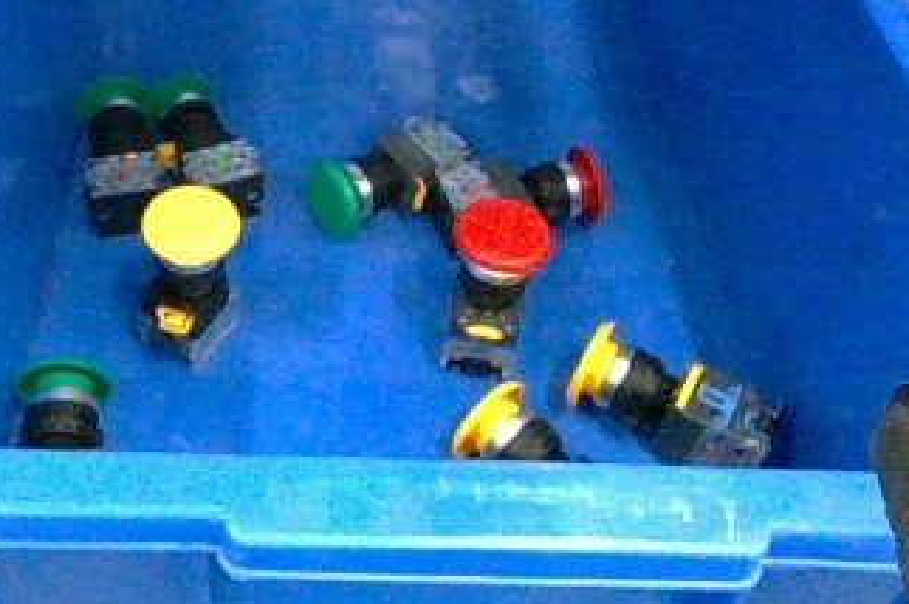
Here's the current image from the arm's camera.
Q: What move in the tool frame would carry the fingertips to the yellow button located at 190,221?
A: left by 5.1cm / down by 18.1cm / forward by 30.1cm
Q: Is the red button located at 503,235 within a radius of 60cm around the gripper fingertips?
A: yes
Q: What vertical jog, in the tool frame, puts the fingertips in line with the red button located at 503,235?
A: down by 18.0cm
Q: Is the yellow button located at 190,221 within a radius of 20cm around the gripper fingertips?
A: no
